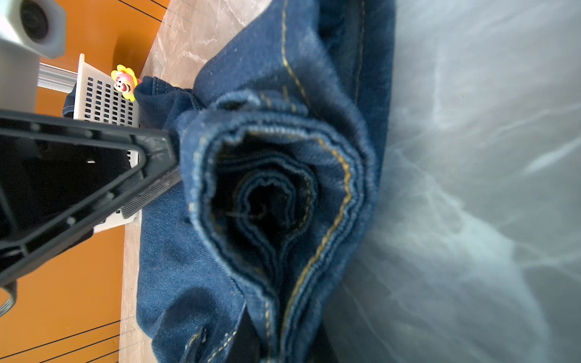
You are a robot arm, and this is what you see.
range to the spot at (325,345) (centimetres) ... 6
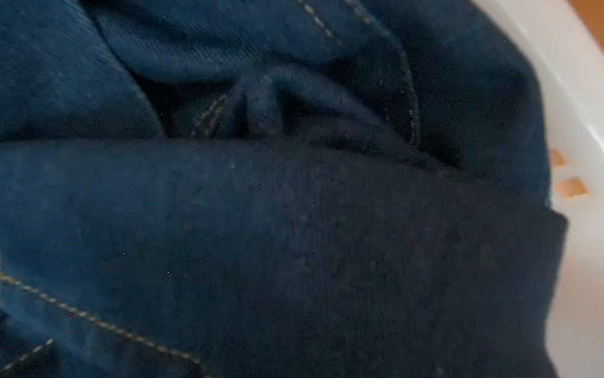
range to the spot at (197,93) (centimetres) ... 12
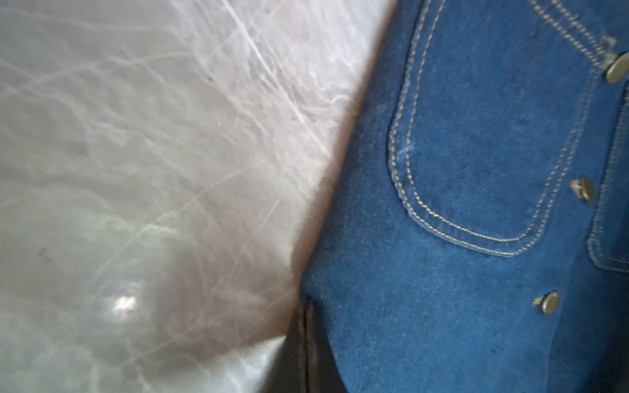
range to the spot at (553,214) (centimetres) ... 12
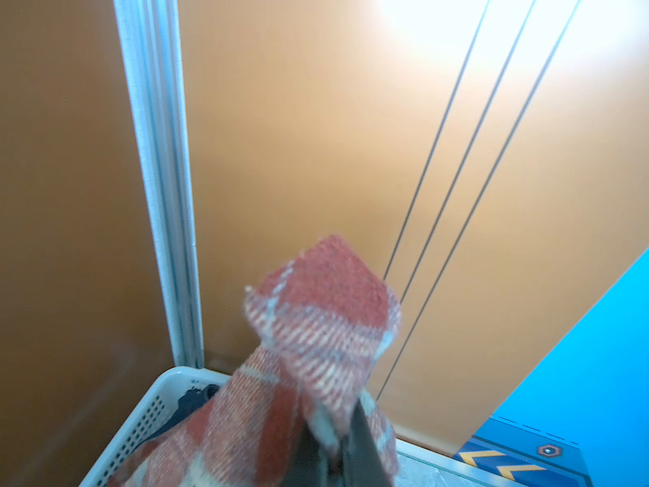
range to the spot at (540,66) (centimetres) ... 25
